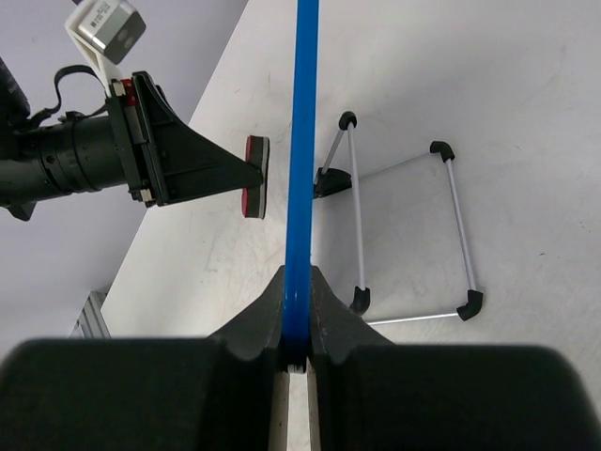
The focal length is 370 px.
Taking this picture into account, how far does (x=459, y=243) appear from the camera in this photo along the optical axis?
310 millimetres

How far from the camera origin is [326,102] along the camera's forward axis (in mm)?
453

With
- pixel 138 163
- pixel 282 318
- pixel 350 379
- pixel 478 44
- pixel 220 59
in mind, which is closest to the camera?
pixel 350 379

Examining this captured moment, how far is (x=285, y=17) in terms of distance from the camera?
557 mm

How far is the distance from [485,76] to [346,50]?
0.183 meters

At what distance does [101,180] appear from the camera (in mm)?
289

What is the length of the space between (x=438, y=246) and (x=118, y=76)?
11.67 inches

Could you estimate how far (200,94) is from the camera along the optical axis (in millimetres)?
723

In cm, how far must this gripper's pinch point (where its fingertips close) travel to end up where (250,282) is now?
32.3

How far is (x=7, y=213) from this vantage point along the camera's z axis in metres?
0.609

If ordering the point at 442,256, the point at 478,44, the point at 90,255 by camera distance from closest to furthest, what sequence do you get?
the point at 442,256
the point at 478,44
the point at 90,255

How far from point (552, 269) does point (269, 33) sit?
51.6 centimetres

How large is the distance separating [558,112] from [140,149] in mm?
328

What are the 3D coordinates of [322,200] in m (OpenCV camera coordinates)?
(0.024, -0.034, 0.418)

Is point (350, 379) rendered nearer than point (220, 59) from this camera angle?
Yes

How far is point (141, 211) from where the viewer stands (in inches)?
29.63

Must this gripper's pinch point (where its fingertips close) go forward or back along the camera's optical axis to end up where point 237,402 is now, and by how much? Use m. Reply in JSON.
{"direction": "back", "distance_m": 0.104}

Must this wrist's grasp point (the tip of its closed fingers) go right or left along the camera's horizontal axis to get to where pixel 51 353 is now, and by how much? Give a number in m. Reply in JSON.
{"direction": "left", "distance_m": 0.021}

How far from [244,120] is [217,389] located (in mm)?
556

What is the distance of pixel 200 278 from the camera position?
53.1 centimetres

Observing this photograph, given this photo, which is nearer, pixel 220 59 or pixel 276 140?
pixel 276 140

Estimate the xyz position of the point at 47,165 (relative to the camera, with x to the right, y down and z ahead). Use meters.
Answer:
(-0.190, -0.048, 0.272)

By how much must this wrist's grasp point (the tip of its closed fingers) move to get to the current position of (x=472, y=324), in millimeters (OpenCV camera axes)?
(137, 57, 139)

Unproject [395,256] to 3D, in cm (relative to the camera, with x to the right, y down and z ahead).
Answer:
(8.9, 2.4, 34.5)

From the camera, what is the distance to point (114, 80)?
0.889 ft

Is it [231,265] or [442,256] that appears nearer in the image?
[442,256]

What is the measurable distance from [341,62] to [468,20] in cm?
15.0
